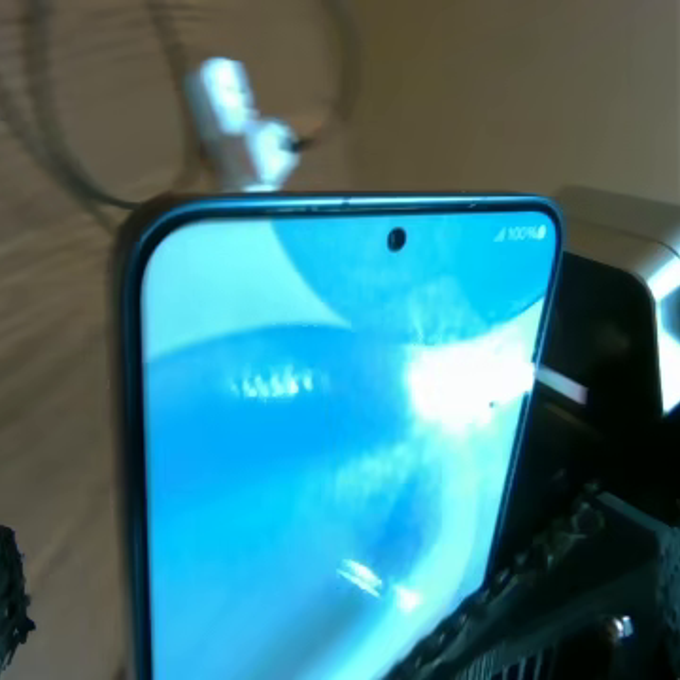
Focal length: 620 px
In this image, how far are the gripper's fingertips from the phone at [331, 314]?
The gap is 4.0 cm.
